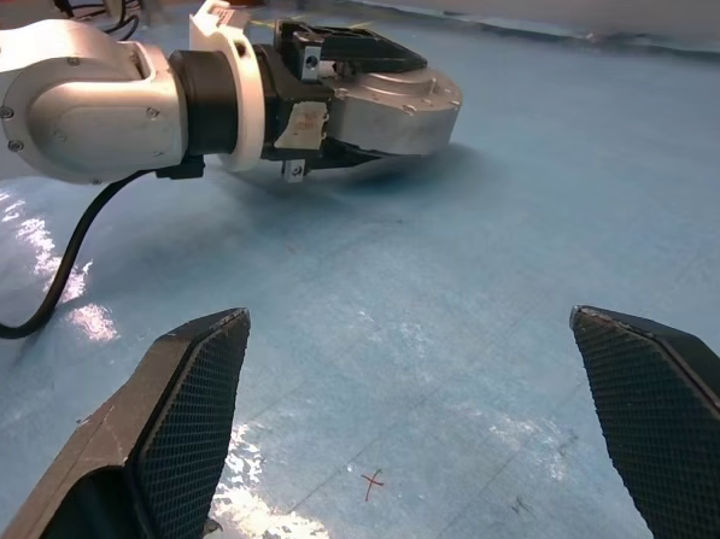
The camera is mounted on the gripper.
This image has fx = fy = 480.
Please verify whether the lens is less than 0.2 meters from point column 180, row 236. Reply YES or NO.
NO.
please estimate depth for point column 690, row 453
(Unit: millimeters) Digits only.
67
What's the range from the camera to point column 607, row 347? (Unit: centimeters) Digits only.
8.9
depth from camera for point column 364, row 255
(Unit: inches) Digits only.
9.4
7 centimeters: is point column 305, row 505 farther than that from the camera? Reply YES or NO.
YES.
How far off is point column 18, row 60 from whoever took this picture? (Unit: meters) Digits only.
0.174
